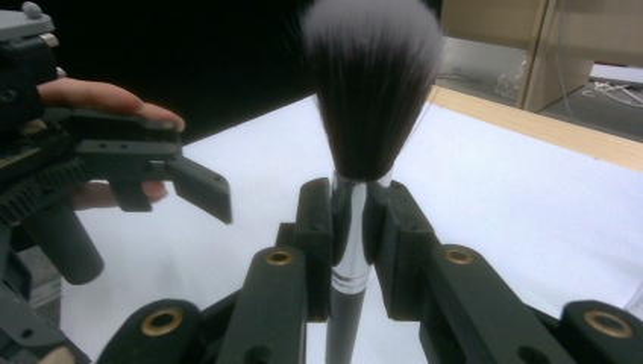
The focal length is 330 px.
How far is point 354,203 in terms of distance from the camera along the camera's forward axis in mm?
83

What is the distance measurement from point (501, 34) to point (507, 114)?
1383mm

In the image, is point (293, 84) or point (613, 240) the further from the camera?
point (293, 84)

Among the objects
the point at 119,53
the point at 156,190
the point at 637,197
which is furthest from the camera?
the point at 119,53

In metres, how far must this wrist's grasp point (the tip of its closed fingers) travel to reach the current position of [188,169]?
0.09

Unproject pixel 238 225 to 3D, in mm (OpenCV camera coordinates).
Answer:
(-83, 44, 334)

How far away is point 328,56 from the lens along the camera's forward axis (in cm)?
6.7

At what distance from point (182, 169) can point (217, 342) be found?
0.12 meters

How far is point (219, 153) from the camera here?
1.504ft

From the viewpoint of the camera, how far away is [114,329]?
257mm

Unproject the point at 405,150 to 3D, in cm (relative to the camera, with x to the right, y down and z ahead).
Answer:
(10.2, -3.8, 39.9)

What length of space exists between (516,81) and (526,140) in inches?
74.39

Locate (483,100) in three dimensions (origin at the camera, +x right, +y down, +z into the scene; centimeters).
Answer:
(25.4, -12.7, 51.5)

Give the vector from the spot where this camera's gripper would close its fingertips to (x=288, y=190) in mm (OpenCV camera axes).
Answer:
(-45, 3, 257)

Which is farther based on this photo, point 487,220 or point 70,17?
point 70,17

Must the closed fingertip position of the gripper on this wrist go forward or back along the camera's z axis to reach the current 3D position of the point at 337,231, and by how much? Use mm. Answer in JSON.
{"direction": "back", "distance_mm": 25}

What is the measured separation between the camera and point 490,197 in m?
0.31

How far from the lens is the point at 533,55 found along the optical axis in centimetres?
148.0

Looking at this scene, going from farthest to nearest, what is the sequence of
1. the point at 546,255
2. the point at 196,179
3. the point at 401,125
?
the point at 546,255
the point at 196,179
the point at 401,125

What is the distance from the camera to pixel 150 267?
30.5 centimetres

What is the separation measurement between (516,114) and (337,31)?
0.49m

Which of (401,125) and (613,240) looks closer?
(401,125)

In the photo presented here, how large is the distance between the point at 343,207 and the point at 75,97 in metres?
0.17

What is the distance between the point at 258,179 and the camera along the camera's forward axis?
0.39 metres

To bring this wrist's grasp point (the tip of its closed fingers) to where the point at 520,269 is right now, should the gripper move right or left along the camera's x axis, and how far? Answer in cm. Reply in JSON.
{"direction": "right", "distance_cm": 14.2}

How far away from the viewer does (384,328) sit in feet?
0.74

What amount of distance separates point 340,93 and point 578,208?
1.023ft
